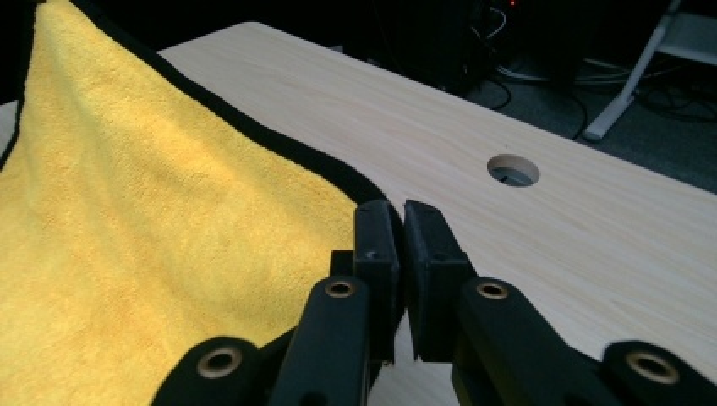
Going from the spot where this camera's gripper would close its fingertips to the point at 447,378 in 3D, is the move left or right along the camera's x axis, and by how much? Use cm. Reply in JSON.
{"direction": "right", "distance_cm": 4.6}

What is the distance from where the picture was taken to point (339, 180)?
0.173 meters

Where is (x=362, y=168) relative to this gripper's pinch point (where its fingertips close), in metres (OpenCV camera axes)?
(-0.004, -0.040, 0.251)

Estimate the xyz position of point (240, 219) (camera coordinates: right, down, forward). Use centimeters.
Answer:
(-6.2, 0.9, 19.4)

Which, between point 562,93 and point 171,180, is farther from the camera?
point 562,93

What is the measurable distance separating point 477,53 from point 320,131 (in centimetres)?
153.9

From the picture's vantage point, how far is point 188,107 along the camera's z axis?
0.229 meters

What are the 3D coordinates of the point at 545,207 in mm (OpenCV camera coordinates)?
(165, 4, 323)

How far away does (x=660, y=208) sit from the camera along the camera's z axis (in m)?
0.320

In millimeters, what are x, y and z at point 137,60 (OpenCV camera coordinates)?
(-149, -97, 248)

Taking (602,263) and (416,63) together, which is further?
(416,63)

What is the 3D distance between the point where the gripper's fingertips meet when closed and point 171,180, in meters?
0.166

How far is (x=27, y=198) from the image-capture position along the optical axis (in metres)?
0.288

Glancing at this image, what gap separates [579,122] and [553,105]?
0.161m

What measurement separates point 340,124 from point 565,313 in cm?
28.5

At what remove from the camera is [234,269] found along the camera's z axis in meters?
0.188

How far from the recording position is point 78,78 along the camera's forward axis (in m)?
0.244

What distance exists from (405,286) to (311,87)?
43.3 centimetres

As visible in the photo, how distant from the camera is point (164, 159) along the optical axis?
226 mm

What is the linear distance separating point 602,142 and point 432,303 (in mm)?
1816

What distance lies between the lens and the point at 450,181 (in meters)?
0.349

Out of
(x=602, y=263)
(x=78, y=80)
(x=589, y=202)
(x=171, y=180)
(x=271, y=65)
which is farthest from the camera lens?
(x=271, y=65)

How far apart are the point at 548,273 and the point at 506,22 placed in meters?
1.780

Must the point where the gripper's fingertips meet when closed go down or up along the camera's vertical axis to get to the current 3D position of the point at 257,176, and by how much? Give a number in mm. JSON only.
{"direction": "up", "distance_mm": 20}

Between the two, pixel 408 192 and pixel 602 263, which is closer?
pixel 602 263

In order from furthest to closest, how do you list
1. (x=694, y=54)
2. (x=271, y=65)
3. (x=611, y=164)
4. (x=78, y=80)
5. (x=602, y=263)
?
(x=694, y=54), (x=271, y=65), (x=611, y=164), (x=602, y=263), (x=78, y=80)

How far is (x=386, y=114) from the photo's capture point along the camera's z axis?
0.432 metres
